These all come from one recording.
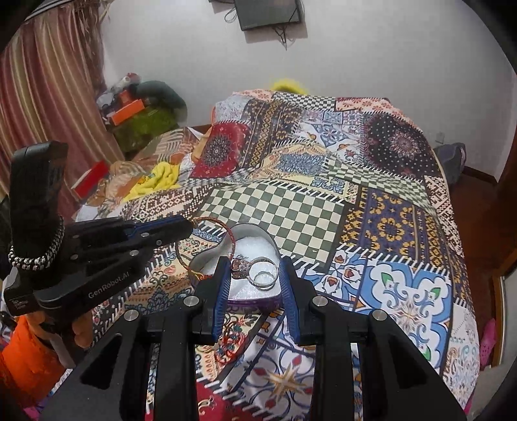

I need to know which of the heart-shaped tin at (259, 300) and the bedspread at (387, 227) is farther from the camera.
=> The bedspread
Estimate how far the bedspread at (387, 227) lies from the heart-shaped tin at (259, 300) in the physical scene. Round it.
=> 20 cm
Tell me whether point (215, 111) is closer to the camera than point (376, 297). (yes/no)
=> No
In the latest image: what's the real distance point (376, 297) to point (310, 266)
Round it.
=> 9 cm
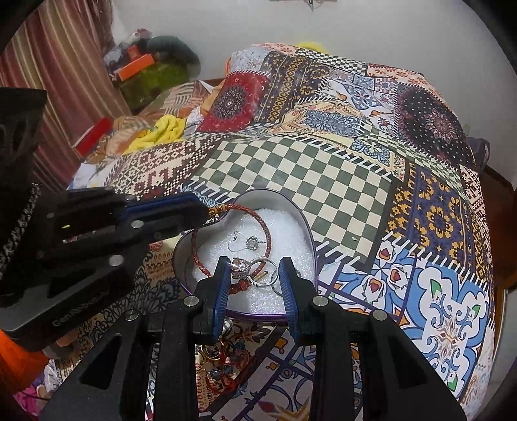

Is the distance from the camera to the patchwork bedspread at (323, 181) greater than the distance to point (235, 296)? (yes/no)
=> Yes
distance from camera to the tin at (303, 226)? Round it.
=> 14 cm
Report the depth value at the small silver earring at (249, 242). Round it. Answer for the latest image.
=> 14 cm
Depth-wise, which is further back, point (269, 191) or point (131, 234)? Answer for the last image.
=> Point (269, 191)
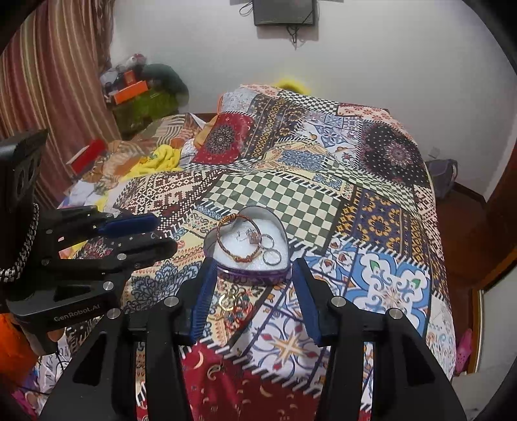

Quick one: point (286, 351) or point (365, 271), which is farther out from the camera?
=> Point (365, 271)
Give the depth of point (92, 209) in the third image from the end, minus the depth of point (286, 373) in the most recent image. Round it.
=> 57 cm
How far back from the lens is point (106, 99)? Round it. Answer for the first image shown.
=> 125 cm
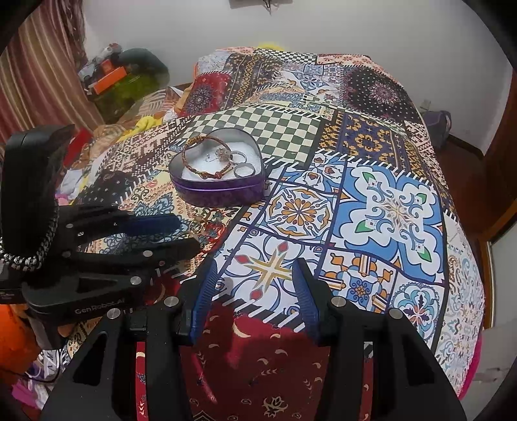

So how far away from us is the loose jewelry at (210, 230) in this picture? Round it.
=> 18 cm
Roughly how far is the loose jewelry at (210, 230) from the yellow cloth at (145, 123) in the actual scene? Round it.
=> 62 cm
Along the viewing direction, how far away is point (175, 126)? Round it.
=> 32 cm
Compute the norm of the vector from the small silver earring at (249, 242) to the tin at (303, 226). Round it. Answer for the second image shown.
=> 4 cm
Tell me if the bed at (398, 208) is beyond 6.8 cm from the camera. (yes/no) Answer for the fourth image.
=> Yes
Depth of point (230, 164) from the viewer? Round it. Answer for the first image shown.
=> 57 cm
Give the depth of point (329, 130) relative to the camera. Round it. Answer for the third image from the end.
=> 28 cm
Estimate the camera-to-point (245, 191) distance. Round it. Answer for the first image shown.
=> 30 cm
